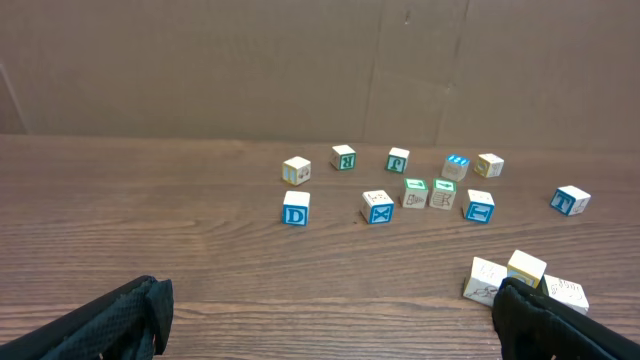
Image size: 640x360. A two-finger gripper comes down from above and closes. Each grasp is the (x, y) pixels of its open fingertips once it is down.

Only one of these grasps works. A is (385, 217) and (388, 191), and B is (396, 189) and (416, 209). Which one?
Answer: B

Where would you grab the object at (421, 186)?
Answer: [[400, 186], [421, 212]]

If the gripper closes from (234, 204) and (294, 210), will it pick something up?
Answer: No

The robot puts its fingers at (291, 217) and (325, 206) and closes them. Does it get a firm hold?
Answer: No

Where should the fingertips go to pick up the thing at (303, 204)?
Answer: [[276, 212], [317, 216]]

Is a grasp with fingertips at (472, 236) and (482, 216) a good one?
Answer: No

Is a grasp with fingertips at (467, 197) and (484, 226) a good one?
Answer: Yes

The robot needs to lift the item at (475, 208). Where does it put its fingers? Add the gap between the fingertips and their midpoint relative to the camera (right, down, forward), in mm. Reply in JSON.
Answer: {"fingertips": [[462, 199], [486, 225]], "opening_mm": 60, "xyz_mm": [204, 41, 434]}

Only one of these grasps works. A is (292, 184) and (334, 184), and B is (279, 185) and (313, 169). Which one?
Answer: B

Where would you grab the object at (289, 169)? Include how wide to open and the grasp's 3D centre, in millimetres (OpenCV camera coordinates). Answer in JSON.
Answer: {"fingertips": [[276, 176], [316, 177]], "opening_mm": 60, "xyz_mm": [-37, -6, 485]}

